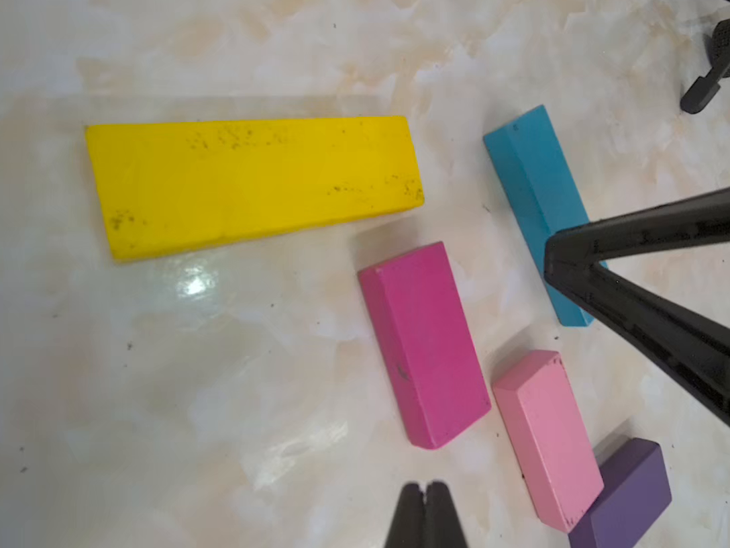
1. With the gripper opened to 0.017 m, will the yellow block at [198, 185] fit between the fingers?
No
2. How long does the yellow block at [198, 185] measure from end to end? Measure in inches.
3.4
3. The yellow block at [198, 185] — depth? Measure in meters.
0.113
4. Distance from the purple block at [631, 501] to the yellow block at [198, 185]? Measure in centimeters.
21.1
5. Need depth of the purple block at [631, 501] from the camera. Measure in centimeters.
20.2
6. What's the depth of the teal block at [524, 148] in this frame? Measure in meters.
0.185
